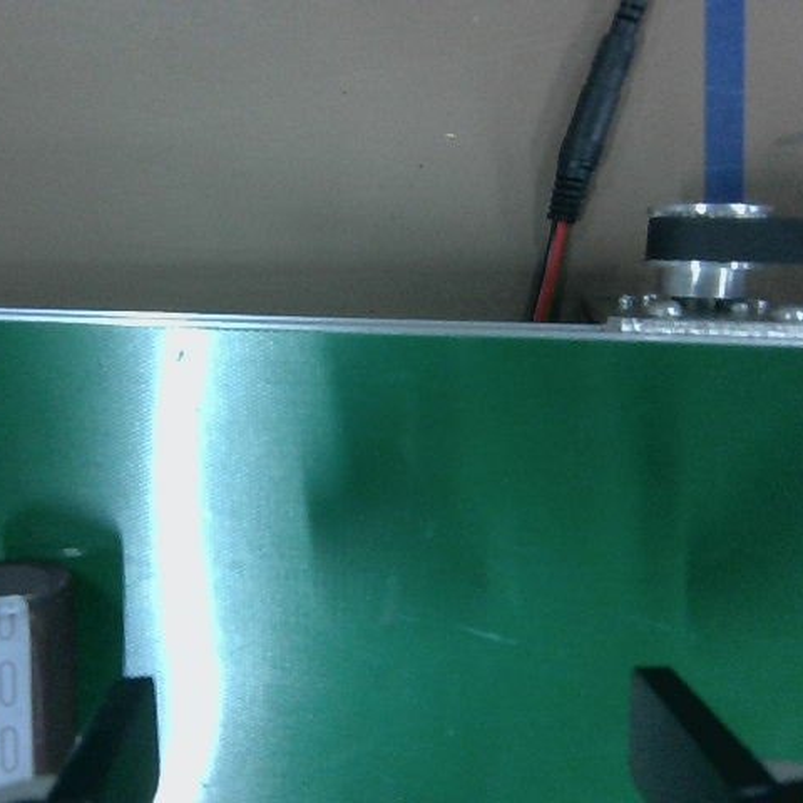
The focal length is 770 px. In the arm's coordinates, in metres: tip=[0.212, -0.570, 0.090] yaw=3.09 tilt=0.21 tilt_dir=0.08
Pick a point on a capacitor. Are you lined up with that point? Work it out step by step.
Capacitor: pixel (4, 614)
Going straight down, the gripper lands at: (399, 649)
Gap right in the picture ≈ -0.085 m
Gap up in the picture ≈ 0.012 m
Picture right, in the arm's axes = (cos(yaw), sin(yaw)) = (cos(3.09), sin(3.09)) = (-0.999, 0.052)
Picture up, in the arm's axes = (-sin(yaw), cos(yaw)) = (-0.052, -0.999)
Move = gap right · picture right + gap up · picture up = -0.085 · (-0.999, 0.052) + 0.012 · (-0.052, -0.999) = (0.084, -0.016) m
Goal = tip + move = (0.212, -0.570) + (0.084, -0.016) = (0.296, -0.586) m
Length of the move = √(0.084² + (-0.016)²) = 0.086 m
Lined up (within 0.02 m)? 0.086 ≥ 0.02, so no
